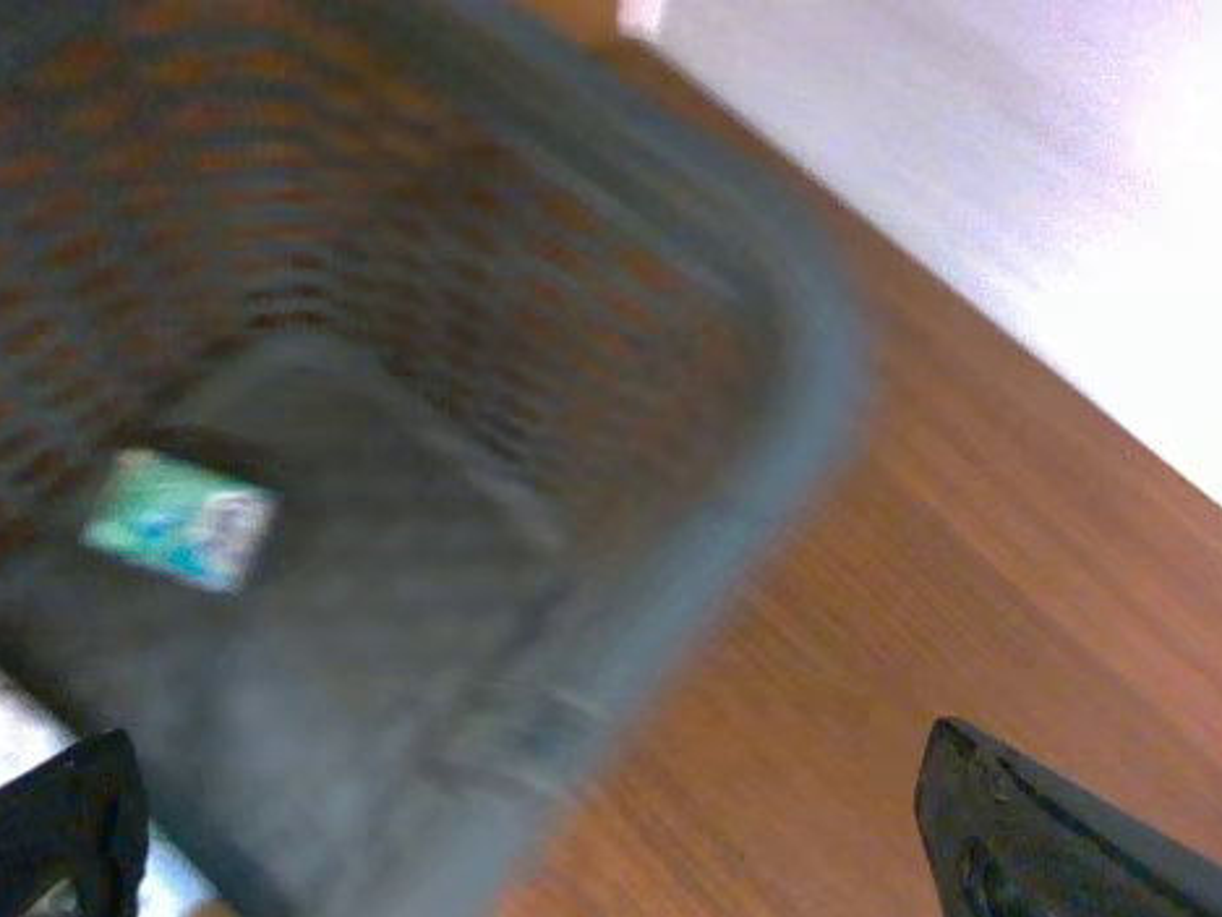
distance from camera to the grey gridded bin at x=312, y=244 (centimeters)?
41.2 centimeters
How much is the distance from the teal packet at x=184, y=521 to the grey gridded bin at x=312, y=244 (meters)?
0.157 meters
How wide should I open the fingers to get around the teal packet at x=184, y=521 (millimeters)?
57 millimeters
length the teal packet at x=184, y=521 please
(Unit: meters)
0.086 meters
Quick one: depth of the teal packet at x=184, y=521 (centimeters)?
43.9 centimeters
